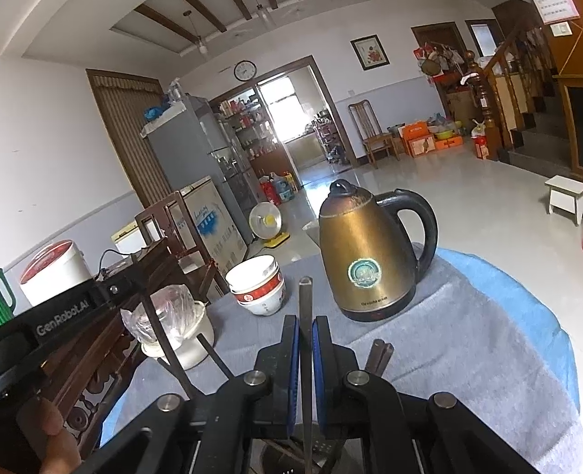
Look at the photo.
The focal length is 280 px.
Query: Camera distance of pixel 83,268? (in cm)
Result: roughly 62.3 centimetres
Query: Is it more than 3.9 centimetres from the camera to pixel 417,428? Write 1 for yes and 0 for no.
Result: 1
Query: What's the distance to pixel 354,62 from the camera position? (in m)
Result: roughly 3.797 metres
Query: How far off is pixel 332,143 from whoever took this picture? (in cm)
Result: roughly 467.0 centimetres
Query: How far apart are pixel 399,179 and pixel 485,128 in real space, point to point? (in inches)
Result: roughly 47.6 inches
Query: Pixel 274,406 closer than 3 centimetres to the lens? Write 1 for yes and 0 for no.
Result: 0
